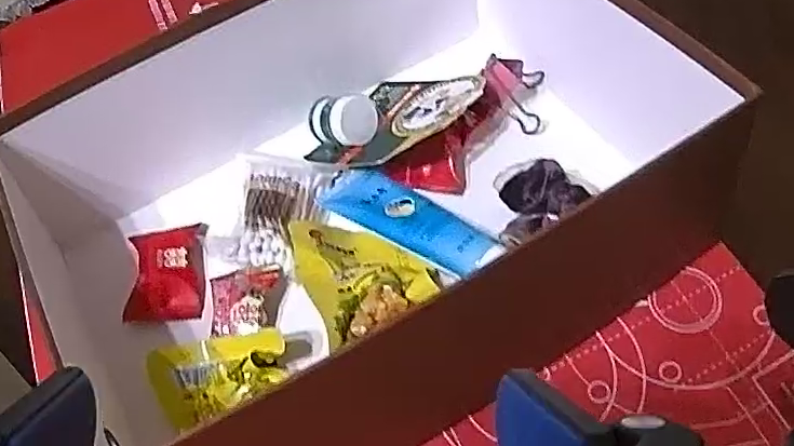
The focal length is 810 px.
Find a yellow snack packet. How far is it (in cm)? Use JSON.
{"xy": [219, 378], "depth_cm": 40.5}
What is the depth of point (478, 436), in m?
0.384
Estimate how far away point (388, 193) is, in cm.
48.3
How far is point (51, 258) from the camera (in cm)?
46.2
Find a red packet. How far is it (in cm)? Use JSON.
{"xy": [165, 270], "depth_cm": 47.3}
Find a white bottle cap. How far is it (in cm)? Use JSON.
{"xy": [344, 119], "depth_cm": 49.4}
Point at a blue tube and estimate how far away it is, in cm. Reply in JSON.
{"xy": [408, 227], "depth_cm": 45.3}
